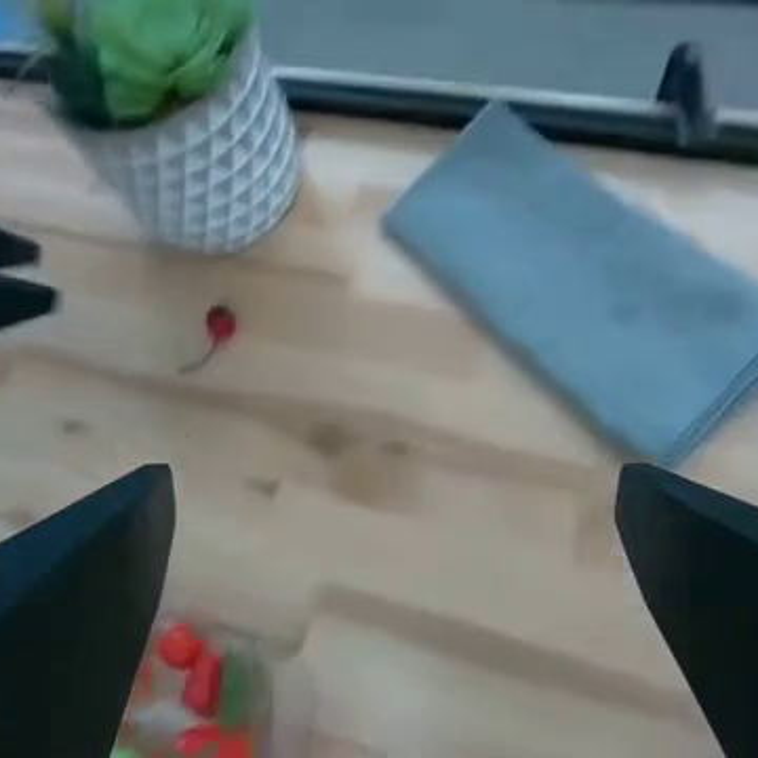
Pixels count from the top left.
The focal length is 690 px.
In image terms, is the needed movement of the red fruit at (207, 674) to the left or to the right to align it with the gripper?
right
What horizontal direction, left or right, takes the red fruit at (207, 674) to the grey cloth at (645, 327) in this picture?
right
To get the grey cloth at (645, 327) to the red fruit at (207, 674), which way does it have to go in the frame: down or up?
down
